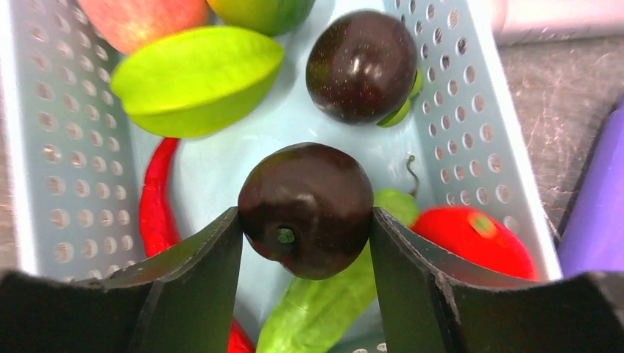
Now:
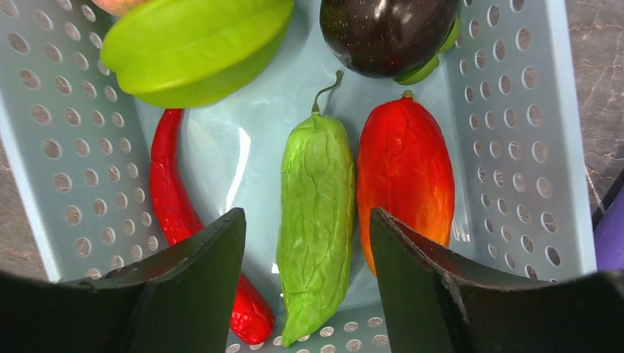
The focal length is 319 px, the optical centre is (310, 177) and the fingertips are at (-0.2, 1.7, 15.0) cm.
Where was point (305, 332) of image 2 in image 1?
out of view
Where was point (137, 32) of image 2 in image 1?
[149, 62]
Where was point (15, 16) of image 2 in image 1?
[44, 40]
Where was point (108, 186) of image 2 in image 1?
[96, 200]
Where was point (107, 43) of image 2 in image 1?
[119, 71]
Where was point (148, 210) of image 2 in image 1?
[131, 233]
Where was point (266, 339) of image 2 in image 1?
out of view
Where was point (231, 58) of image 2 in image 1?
[230, 88]
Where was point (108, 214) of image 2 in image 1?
[92, 227]
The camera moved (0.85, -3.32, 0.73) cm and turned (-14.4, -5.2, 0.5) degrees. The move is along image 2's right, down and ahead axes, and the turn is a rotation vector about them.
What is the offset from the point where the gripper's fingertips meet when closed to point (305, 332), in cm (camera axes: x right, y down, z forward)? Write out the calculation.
In image 1: out of view, so can't triangulate
Depth ≈ 17.9 cm
Right of the camera = (x - centre x) · depth / focal length = (305 - 310) · 17.9 / 319 = -0.3 cm
Down from the camera = (y - centre y) · depth / focal length = (332 - 177) · 17.9 / 319 = 8.7 cm
From the fingertips = (right, down, depth) - fingertips = (-0.3, 8.7, 17.9) - (-0.2, 1.7, 15.0) = (-0.1, 7.0, 2.9) cm
Between the fingers? no
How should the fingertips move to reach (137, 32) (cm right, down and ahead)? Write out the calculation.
In image 1: (149, 62)
Lens distortion: small
Corrected for the turn = (149, 62) rotated by (14.4, 5.2, -0.5) degrees = (164, -31)
Disparity in y = -31 - 32 = -63 px
Pixels from centre = -31 - 177 = -208 px
Depth = (focal length · move down - pixels from centre · move ahead) / disparity = (319 · (-3.32) - (-208) · 0.73) / (-63) = (-1059.08 - (-151.84)) / (-63) = -907.24 / (-63) = 14.4 cm
Right of the camera = (x - centre x) · depth / focal length = (137 - 310) · 14.4 / 319 = -7.8 cm
Down from the camera = (y - centre y) · depth / focal length = (32 - 177) · 14.4 / 319 = -6.5 cm
From the fingertips = (right, down, depth) - fingertips = (-7.8, -6.5, 14.4) - (-0.2, 1.7, 15.0) = (-7.6, -8.2, -0.6) cm
Between the fingers? no
